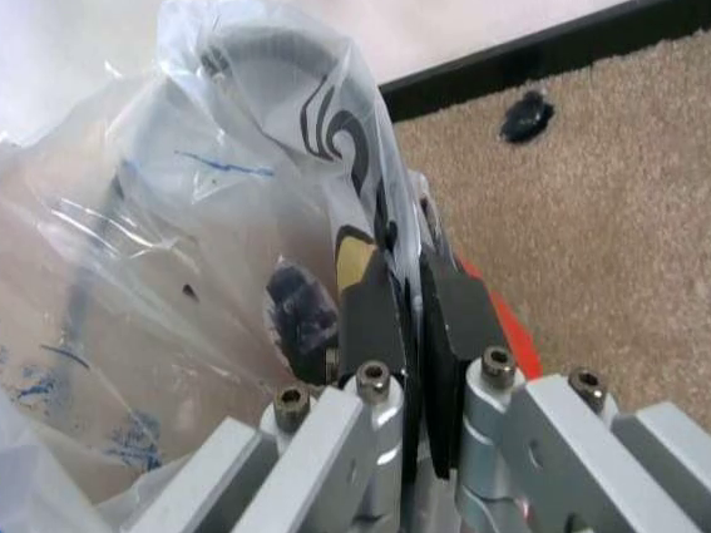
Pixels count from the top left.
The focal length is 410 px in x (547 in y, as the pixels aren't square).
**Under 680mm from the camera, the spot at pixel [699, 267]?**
Yes.

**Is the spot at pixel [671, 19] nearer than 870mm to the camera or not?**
Yes.

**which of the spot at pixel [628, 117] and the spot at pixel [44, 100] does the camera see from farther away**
The spot at pixel [44, 100].

